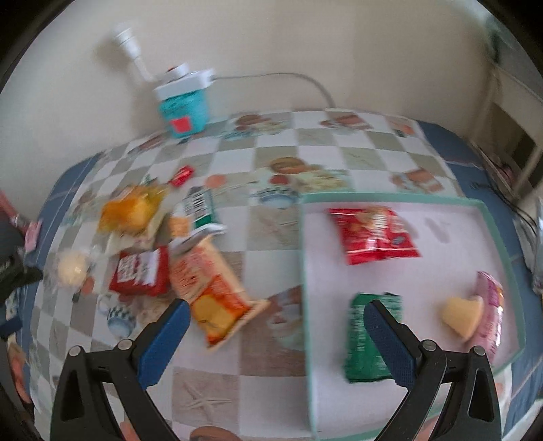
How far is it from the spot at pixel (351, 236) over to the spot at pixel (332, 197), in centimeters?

5.2 centimeters

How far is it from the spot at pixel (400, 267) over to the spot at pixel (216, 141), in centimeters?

34.8 centimeters

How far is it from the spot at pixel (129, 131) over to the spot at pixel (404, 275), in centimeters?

63.8 centimeters

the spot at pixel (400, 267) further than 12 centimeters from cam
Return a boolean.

true

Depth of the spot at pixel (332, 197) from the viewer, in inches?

8.5 inches

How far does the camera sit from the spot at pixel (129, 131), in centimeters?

39.1 centimeters

